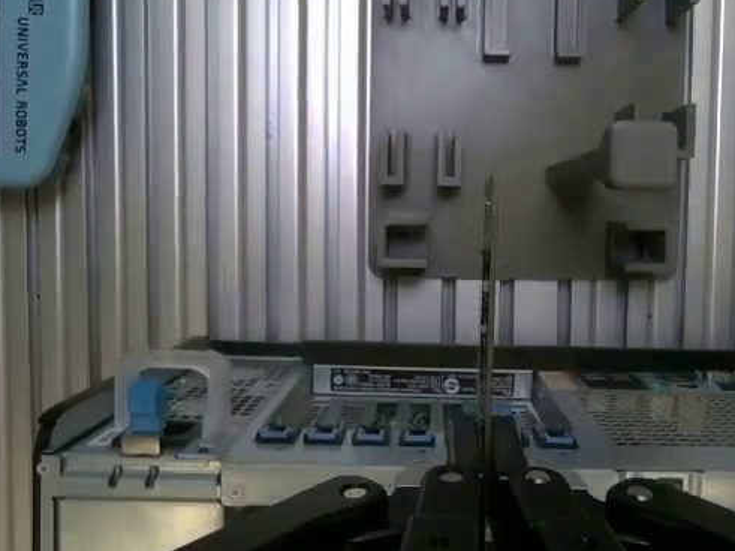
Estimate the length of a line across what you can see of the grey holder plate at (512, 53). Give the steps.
True size ≈ 19.9 cm
Edge pixels: (371, 108), (692, 115)
Size in pixels = √((692 − 371)² + (115 − 108)²) = 321 px
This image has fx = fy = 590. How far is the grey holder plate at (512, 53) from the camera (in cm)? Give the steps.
Depth = focal length × true size / size in pixels = 590 × 19.9 / 321 = 36.6 cm
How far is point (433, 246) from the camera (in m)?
0.39
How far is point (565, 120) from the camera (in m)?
0.39
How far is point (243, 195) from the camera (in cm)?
38.9
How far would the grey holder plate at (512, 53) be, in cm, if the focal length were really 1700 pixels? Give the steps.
Depth = focal length × true size / size in pixels = 1700 × 19.9 / 321 = 105.4 cm
